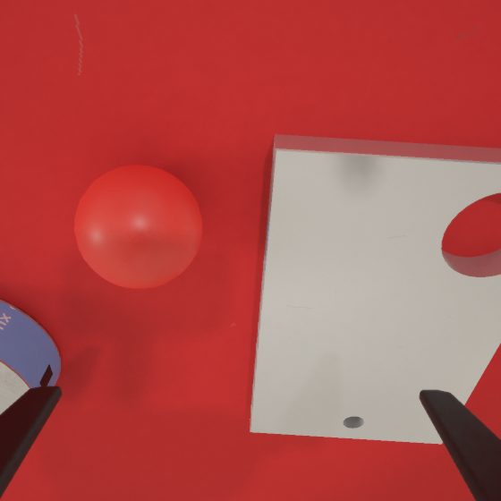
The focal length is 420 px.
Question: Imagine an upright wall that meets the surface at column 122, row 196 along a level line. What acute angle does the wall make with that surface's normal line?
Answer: ~61 deg

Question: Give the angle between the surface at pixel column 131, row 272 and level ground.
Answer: ~10 deg

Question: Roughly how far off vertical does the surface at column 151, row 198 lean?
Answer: ~27 deg

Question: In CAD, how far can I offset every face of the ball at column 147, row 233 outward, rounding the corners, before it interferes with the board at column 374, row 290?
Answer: ~2.4 cm

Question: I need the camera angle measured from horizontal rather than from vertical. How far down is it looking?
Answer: ~54 deg

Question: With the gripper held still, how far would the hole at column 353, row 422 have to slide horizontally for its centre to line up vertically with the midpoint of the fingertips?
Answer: ~12.4 cm

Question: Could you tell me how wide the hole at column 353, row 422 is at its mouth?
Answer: ~1.1 cm

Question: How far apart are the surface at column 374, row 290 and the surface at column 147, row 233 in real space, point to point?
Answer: ~9.5 cm

